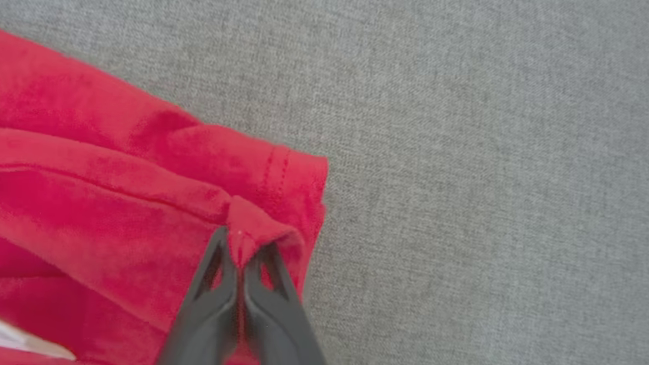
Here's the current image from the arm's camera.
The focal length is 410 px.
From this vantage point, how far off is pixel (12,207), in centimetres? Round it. approx. 10 centimetres
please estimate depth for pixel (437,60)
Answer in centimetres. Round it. approx. 16 centimetres
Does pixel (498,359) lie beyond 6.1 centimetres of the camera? yes
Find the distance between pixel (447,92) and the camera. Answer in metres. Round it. approx. 0.16 metres
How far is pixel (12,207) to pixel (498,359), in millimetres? approx. 165 millimetres
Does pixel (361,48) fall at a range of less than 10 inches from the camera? yes
